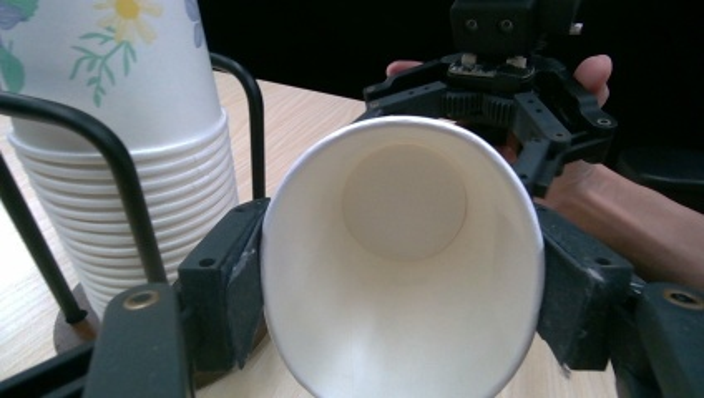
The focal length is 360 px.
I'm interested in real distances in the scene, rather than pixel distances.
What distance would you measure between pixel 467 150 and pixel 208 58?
108 millimetres

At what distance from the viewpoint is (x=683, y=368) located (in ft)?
0.15

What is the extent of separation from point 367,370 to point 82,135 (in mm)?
99

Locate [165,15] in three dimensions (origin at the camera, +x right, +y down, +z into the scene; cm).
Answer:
(-5.8, -5.7, 11.1)

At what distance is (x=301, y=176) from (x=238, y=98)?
471 millimetres

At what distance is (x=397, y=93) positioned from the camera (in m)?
0.22

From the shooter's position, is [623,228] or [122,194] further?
[623,228]

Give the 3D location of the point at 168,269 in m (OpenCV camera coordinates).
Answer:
(-0.073, 0.028, 0.143)

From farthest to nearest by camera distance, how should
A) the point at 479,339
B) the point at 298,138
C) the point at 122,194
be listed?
the point at 298,138 → the point at 122,194 → the point at 479,339

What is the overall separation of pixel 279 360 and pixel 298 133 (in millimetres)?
296

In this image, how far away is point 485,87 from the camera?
0.20 meters

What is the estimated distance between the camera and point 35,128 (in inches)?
4.35

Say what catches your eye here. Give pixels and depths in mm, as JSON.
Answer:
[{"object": "held cup", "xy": [402, 249], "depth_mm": 122}]

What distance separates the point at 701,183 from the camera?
0.33 metres

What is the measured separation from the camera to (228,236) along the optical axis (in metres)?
0.08

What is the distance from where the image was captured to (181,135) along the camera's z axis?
12.5 centimetres

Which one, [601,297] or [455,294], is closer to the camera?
[601,297]

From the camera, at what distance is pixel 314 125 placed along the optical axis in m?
0.46
